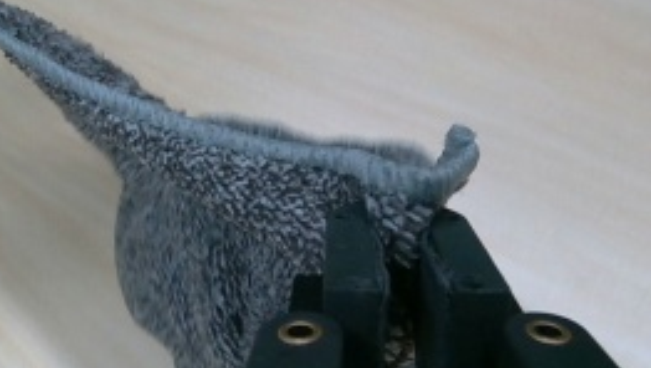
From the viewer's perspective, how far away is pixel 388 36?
331mm

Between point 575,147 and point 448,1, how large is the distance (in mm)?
134

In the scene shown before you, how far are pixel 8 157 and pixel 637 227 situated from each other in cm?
32.9

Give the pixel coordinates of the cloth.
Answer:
(229, 212)

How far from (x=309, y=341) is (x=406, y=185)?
0.133ft

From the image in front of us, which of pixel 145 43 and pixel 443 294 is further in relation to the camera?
pixel 145 43

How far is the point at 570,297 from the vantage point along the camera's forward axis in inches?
8.68

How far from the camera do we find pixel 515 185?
10.11 inches

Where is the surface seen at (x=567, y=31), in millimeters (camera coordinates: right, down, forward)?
(142, -90, 316)

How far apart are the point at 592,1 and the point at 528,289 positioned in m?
0.203

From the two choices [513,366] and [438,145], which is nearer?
[513,366]

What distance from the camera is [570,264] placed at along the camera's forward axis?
0.751 feet

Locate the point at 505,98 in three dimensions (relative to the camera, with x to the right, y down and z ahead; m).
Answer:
(0.097, -0.046, 0.290)

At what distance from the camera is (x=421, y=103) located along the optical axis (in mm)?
295

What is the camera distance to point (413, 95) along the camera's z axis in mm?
299

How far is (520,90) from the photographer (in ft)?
0.958

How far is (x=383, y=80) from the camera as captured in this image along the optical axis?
1.013 ft

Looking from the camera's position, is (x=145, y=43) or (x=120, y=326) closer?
(x=120, y=326)
